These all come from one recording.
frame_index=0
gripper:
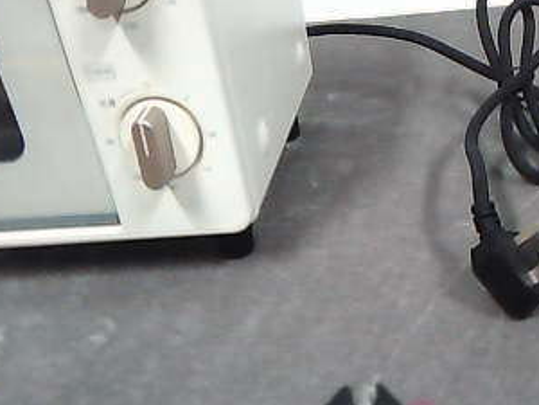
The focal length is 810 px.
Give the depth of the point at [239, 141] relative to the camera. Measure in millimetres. 379
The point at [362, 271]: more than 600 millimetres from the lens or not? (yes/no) No.
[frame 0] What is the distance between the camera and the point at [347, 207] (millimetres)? 451
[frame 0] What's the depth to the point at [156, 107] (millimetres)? 363
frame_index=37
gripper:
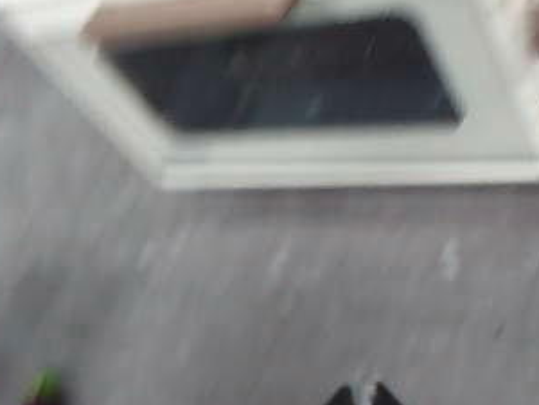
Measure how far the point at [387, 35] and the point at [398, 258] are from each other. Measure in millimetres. 154
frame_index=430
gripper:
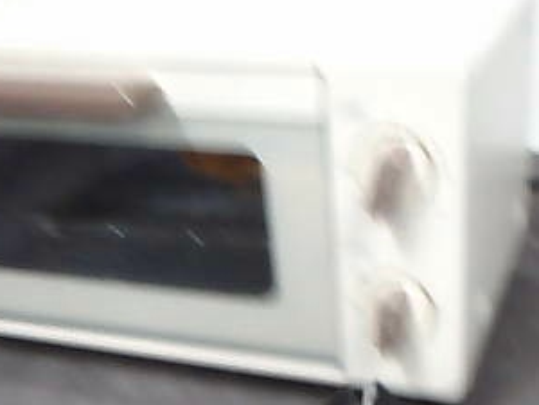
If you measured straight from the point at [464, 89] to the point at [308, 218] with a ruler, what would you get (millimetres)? 102
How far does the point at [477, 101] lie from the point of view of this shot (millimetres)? 355
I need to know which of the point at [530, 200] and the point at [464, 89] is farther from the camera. point at [530, 200]
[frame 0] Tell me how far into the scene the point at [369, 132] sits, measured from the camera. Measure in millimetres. 536
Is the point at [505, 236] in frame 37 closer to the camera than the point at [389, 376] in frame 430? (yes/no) No.
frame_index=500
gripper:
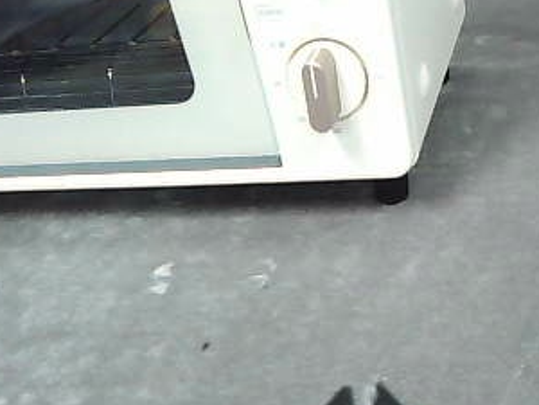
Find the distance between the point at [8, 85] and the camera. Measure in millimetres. 425
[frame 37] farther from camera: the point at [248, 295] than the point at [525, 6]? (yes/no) Yes.
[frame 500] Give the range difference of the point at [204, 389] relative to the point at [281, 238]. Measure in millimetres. -84
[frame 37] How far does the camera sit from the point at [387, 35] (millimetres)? 414
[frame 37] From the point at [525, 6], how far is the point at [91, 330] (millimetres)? 391
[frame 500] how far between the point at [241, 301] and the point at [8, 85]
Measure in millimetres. 163
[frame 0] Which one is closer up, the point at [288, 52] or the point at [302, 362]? point at [302, 362]
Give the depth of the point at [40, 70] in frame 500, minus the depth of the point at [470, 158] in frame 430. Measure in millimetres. 61
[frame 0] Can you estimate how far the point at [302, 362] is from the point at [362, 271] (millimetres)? 71
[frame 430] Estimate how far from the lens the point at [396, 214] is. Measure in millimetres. 368
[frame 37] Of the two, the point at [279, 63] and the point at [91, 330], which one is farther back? point at [91, 330]
